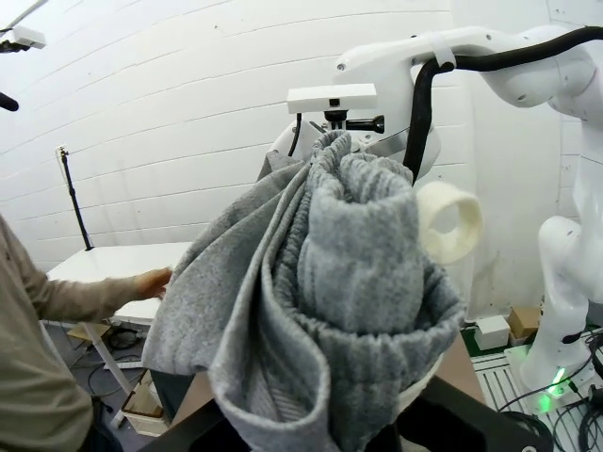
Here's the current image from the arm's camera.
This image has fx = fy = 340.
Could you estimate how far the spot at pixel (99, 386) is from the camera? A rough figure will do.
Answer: 1.6 m
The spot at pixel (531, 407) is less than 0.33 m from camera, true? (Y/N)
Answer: N
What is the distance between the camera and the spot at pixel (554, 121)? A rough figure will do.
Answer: 1.3 m
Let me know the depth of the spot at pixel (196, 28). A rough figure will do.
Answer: 1.4 m
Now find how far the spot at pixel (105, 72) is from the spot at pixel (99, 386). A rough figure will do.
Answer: 1.8 m
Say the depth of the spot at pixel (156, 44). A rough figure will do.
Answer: 1.5 m
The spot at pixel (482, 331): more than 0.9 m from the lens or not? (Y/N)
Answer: Y
